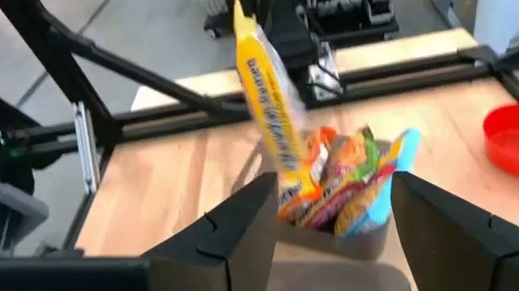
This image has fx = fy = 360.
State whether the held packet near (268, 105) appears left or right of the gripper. That's left.
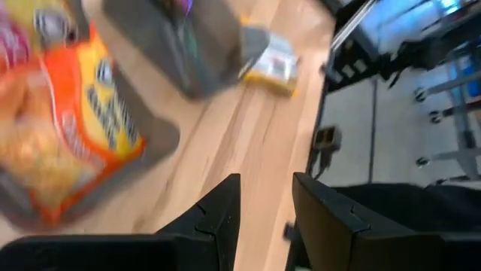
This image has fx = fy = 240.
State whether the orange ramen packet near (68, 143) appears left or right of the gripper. That's left.
